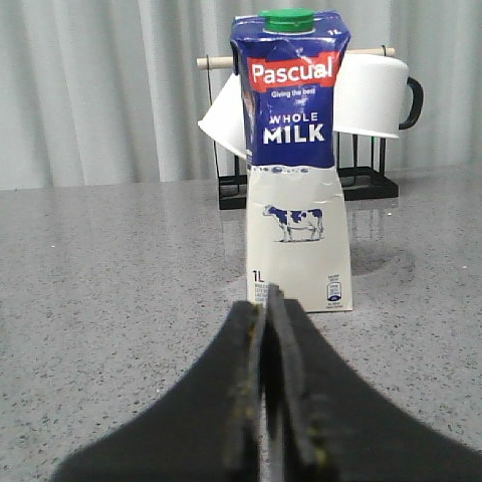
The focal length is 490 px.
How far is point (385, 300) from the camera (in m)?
0.362
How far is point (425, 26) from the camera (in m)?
0.739
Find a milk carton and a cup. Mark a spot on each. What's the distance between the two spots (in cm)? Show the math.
Milk carton: pixel (288, 50), depth ≈ 29.2 cm
Cup: pixel (371, 82), depth ≈ 54.8 cm
Difference across the image ≈ 11.6 cm
Depth difference = 54.8 - 29.2 = 25.6 cm
Straight-line distance = √(difference across the image² + depth difference²) = √(11.6² + 25.6²) = 28.1 cm
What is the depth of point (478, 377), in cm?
27.3
